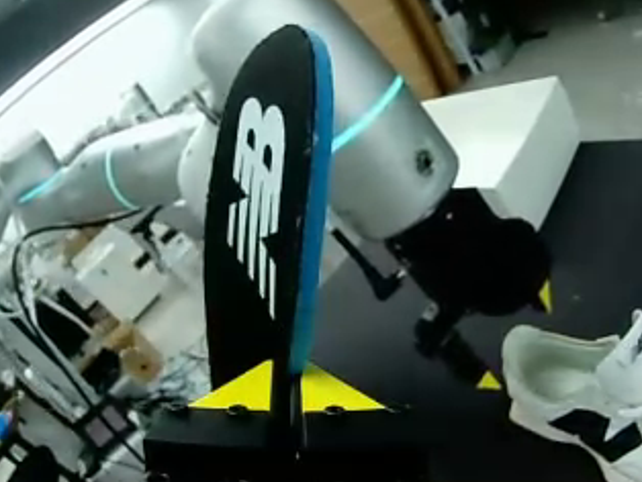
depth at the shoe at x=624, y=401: 0.31 metres
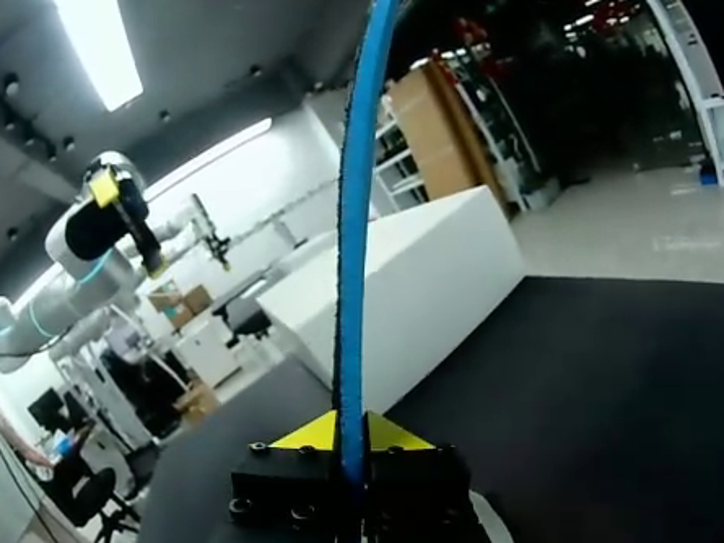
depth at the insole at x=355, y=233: 0.09 metres
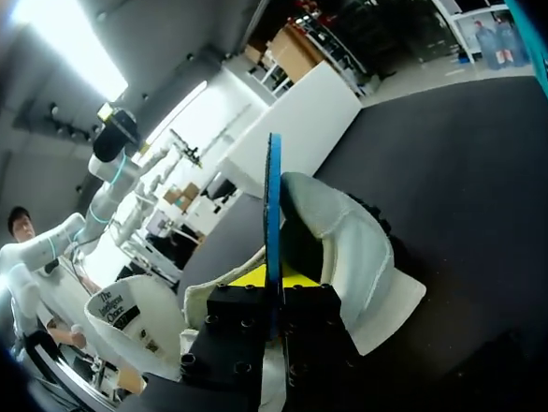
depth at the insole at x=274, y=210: 0.09 metres
